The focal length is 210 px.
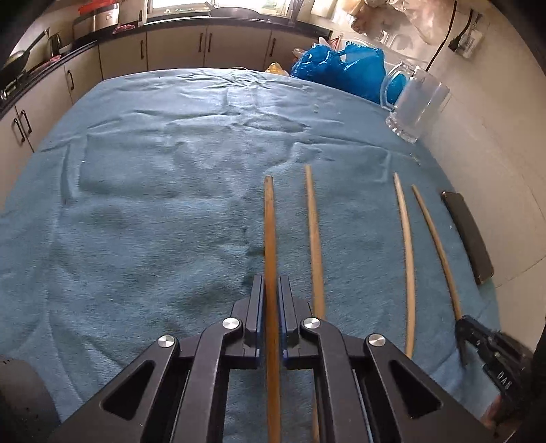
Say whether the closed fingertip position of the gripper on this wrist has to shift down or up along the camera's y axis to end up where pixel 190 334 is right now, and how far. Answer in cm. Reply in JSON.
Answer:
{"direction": "down", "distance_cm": 2.7}

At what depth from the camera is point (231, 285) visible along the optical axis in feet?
0.411

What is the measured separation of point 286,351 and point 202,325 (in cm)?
6.4

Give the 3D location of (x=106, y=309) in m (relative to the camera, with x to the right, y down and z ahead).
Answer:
(-0.104, 0.052, 0.094)

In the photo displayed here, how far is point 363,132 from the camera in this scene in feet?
0.916

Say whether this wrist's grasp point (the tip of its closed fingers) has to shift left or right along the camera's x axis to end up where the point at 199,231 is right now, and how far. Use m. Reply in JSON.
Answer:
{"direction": "left", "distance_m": 0.049}

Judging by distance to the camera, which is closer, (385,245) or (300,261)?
(300,261)

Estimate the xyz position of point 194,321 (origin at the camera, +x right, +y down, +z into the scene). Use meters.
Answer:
(-0.045, 0.055, 0.108)

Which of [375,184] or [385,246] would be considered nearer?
[385,246]

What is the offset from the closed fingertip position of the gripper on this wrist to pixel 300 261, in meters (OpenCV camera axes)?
(0.020, -0.011, 0.014)

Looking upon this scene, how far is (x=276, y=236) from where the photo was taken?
15.0 centimetres

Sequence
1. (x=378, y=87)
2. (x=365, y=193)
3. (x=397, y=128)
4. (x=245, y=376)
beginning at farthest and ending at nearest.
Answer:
(x=378, y=87)
(x=397, y=128)
(x=365, y=193)
(x=245, y=376)

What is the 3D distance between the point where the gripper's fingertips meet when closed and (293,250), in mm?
30

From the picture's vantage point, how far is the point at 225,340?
0.221 ft

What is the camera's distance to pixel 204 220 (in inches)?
5.67

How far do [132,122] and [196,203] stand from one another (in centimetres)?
15.6

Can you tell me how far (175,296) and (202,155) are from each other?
0.125 m

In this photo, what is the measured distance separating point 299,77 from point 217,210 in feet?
2.127

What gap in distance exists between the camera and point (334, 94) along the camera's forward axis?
1.127 ft

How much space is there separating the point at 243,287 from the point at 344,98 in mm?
404

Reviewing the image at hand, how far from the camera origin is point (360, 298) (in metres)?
0.139

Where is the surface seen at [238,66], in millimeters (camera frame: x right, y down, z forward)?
(-196, -973, 979)

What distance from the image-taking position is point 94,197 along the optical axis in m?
0.128

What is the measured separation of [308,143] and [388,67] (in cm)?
68.1

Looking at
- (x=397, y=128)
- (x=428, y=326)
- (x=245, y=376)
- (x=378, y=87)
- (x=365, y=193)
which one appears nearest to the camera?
(x=245, y=376)

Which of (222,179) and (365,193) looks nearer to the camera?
(222,179)

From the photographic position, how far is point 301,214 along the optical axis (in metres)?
0.166
